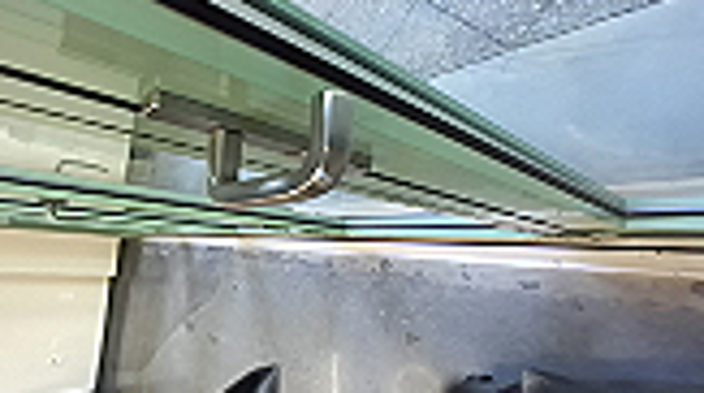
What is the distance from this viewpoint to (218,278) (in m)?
2.603

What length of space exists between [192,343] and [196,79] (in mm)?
2945

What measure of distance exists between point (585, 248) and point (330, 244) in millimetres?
1063

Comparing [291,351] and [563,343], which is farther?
[291,351]

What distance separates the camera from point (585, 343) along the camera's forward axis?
1007 millimetres

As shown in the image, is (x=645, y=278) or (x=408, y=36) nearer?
(x=645, y=278)

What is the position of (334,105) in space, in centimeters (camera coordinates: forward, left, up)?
(19.7, 0.9, 4.6)

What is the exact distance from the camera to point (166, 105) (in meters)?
0.250

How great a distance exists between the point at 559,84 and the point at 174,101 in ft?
3.889

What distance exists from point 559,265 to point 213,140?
3.509 ft

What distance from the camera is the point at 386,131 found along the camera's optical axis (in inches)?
12.38

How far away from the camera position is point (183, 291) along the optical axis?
3004 millimetres

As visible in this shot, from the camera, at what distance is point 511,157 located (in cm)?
44.9

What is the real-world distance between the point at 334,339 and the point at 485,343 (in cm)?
71.4

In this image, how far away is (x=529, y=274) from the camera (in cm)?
113.7

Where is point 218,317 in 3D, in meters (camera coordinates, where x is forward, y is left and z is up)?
(2.514, 0.867, -0.786)

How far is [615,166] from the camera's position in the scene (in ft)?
3.336

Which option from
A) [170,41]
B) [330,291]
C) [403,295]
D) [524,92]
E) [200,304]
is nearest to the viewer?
[170,41]

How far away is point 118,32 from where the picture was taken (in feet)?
0.629

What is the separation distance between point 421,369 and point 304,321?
27.47 inches

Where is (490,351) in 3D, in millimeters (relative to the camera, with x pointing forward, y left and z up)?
(1184, -420, -474)

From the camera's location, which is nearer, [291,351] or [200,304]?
[291,351]

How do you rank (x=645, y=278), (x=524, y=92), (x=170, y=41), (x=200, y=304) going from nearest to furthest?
1. (x=170, y=41)
2. (x=645, y=278)
3. (x=524, y=92)
4. (x=200, y=304)
